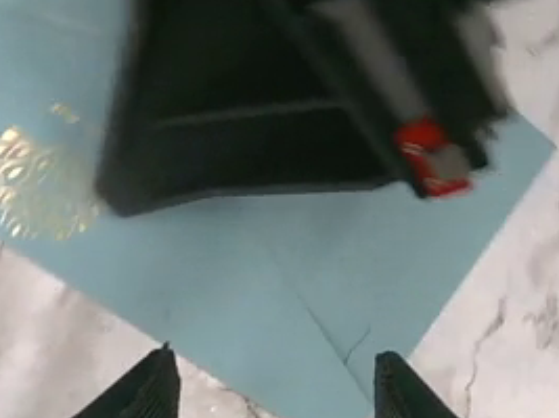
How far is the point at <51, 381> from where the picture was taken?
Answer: 21.8 centimetres.
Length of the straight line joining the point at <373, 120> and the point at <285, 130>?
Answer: 4.0 centimetres.
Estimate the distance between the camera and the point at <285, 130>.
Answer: 17.6 centimetres.
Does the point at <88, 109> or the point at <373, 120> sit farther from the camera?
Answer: The point at <88, 109>.
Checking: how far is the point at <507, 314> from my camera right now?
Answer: 24.1 centimetres.
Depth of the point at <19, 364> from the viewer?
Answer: 21.6 centimetres.
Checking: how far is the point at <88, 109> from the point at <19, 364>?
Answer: 6.9 centimetres.
